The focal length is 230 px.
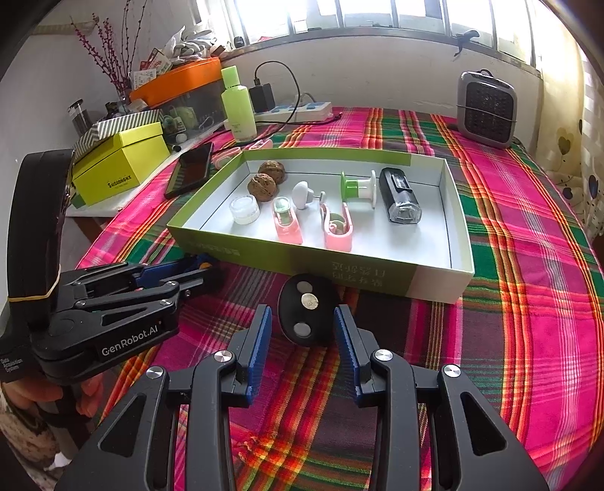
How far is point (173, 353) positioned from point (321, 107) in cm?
47.6

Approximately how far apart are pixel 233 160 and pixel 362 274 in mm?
211

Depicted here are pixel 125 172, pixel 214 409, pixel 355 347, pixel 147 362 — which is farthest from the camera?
pixel 125 172

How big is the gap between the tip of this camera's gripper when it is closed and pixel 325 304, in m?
0.017

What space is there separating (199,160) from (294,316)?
1.126 ft

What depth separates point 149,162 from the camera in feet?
1.367

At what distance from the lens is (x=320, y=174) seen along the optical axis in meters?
0.261

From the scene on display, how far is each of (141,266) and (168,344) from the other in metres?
0.066

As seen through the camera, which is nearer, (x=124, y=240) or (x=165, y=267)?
(x=165, y=267)

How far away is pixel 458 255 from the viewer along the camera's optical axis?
0.138 metres

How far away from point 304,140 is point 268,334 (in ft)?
1.069

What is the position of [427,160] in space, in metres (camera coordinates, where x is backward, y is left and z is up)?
(-0.199, -0.131, 0.095)

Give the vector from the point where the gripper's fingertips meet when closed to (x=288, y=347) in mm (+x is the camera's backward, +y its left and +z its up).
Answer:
(-9, 8, -23)

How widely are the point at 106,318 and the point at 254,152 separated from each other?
0.814 feet

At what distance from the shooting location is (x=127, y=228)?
282 mm

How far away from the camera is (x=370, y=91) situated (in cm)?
48.3

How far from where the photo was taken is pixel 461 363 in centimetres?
10.6

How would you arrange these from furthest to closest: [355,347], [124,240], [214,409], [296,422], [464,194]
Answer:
[124,240] > [464,194] > [296,422] > [355,347] > [214,409]

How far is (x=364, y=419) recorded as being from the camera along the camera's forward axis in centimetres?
10.0

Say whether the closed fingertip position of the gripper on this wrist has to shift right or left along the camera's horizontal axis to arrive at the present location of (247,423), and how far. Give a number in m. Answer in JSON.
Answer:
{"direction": "left", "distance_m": 0.032}

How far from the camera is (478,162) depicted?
0.246 meters

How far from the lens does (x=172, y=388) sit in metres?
0.062

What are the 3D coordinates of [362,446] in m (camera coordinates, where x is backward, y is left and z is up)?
(-0.089, -0.033, -0.103)

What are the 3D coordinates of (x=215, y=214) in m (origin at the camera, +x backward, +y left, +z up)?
(-0.243, 0.094, 0.043)

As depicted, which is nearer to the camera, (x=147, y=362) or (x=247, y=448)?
(x=247, y=448)

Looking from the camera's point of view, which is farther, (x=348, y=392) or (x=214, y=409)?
(x=348, y=392)

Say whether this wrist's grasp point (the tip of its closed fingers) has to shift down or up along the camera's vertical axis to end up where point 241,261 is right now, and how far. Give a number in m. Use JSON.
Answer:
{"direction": "up", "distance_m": 0.030}
